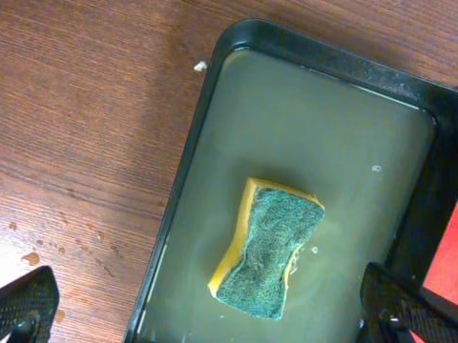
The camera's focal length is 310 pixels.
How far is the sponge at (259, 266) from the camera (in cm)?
22.2
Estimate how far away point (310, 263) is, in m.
0.248
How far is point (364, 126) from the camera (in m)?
0.239
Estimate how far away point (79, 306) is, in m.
0.246
